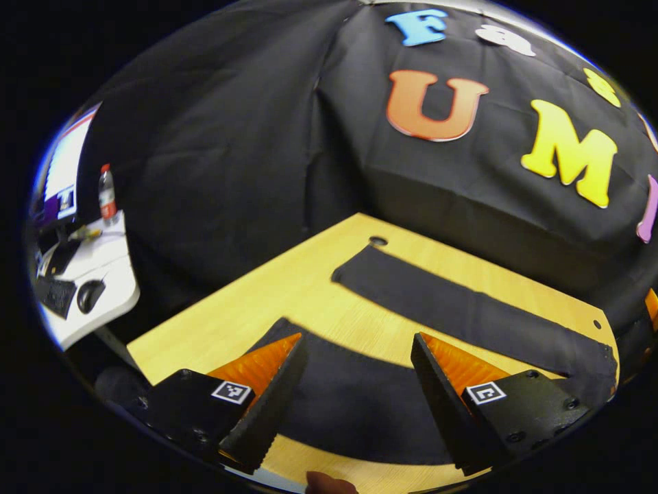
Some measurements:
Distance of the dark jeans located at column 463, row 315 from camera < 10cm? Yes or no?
no

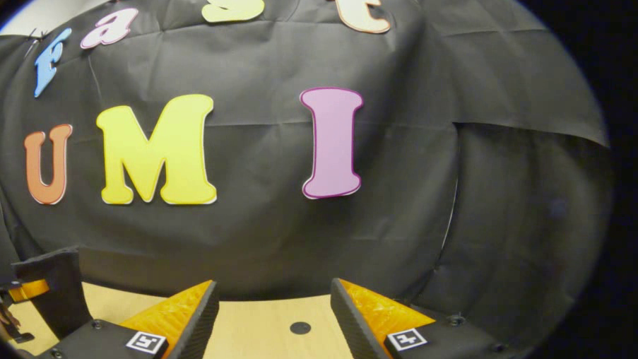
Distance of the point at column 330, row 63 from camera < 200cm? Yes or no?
yes

